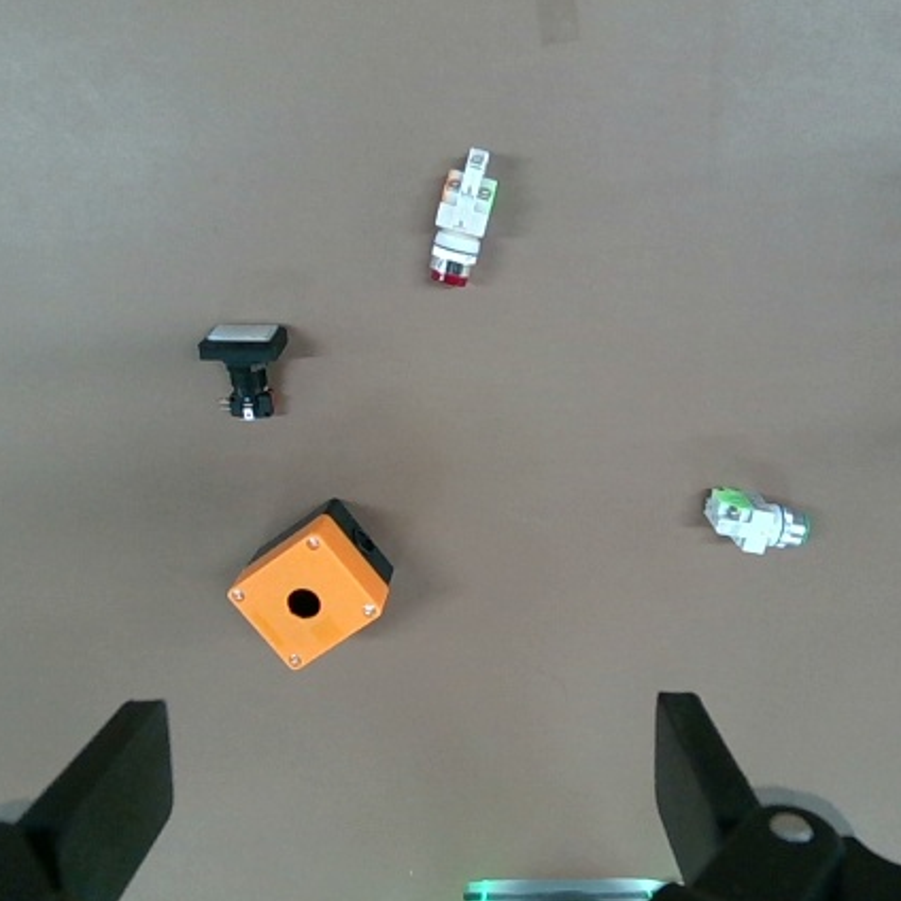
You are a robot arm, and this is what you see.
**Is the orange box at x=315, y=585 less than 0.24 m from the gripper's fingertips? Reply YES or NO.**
NO

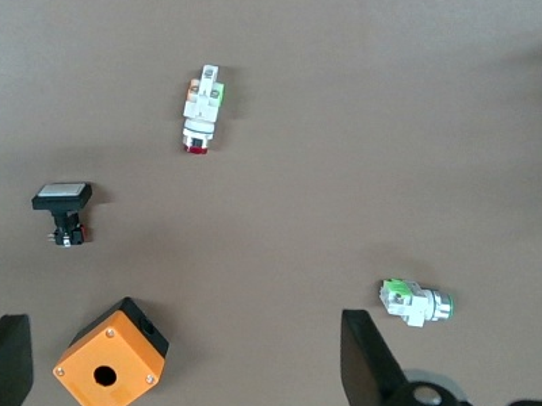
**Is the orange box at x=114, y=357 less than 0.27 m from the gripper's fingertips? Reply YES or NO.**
NO

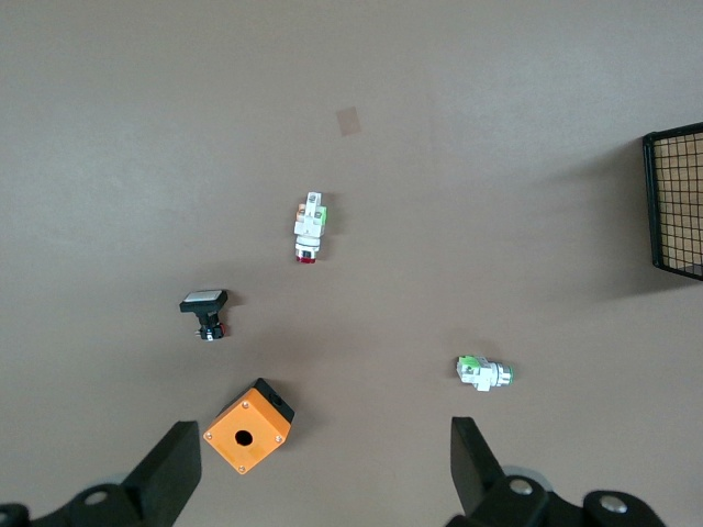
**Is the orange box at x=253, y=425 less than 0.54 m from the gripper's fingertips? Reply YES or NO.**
YES

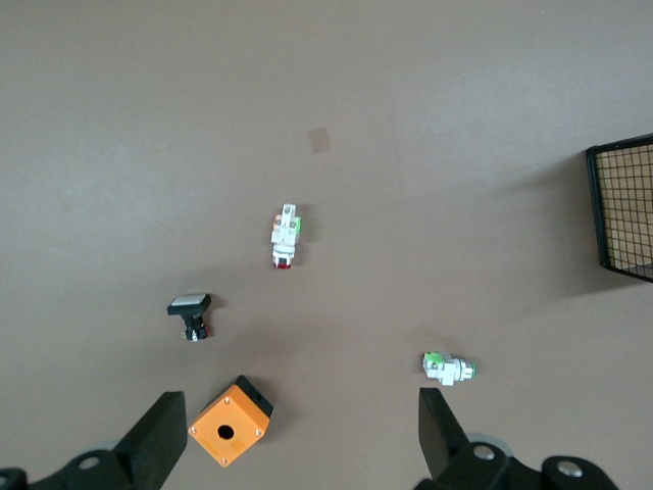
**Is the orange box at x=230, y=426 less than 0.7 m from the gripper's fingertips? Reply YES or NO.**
YES

